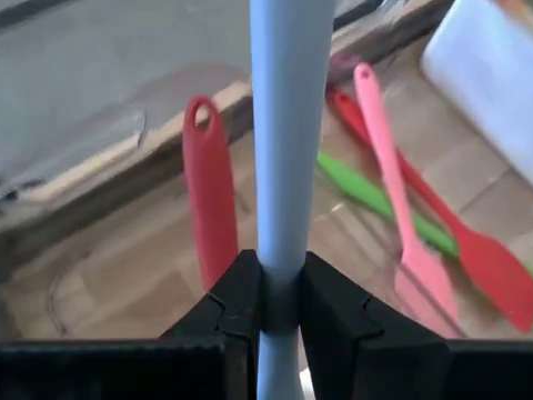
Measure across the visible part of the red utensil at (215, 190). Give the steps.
Actual size ≈ 2.2 cm
Edge pixels: (188, 195), (233, 188)
Size in the image = sqrt((233 - 188)^2 + (195 - 188)^2) = 46 px
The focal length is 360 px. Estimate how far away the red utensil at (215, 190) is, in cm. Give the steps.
Depth = focal length * actual size / size in the image = 360 * 2.2 / 46 = 17.2 cm
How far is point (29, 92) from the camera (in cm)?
118.0
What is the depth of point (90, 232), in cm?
24.3
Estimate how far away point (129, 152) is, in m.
0.25
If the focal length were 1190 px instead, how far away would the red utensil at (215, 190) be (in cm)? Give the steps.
Depth = focal length * actual size / size in the image = 1190 * 2.2 / 46 = 56.9 cm
